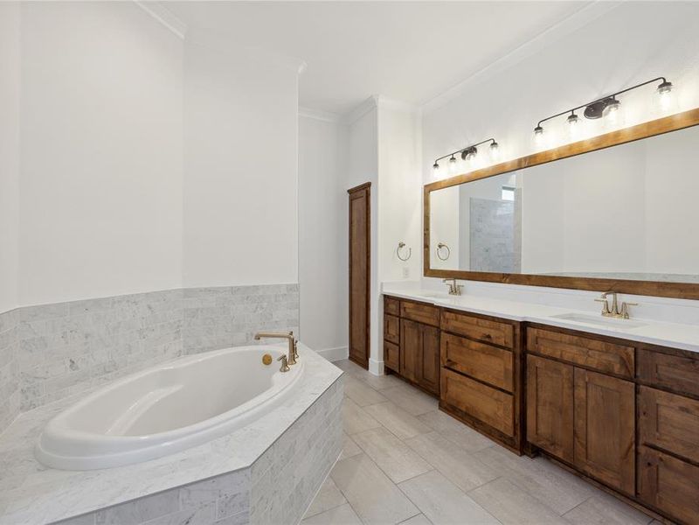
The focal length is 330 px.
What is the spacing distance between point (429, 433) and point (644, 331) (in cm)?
146

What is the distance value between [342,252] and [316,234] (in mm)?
403

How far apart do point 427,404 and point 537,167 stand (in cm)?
212

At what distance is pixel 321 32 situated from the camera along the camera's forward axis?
2.50 metres

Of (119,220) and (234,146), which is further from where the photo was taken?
(234,146)

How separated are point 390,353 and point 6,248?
2863mm

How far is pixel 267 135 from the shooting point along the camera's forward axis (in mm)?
2764

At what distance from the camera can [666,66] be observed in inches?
70.1

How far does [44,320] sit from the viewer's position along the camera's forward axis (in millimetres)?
1740

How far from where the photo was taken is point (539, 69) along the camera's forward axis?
247cm

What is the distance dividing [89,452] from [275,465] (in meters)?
0.64

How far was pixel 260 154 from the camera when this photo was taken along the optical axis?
2.74 metres

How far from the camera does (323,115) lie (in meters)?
3.95

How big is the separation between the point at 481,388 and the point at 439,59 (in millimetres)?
2651

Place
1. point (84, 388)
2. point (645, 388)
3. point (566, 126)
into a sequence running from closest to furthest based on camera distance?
point (645, 388)
point (84, 388)
point (566, 126)

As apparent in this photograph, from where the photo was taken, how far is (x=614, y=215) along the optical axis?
6.66 ft

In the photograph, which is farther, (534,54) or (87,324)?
(534,54)

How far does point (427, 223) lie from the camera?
360cm

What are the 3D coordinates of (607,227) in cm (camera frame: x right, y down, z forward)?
(167, -23, 207)

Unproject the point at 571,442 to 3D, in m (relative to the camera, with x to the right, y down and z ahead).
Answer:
(1.23, 0.99, 1.77)

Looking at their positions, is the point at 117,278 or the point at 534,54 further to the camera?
the point at 534,54

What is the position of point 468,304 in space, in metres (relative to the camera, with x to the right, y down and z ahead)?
(0.94, 0.32, 2.56)

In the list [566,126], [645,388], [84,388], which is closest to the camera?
[645,388]
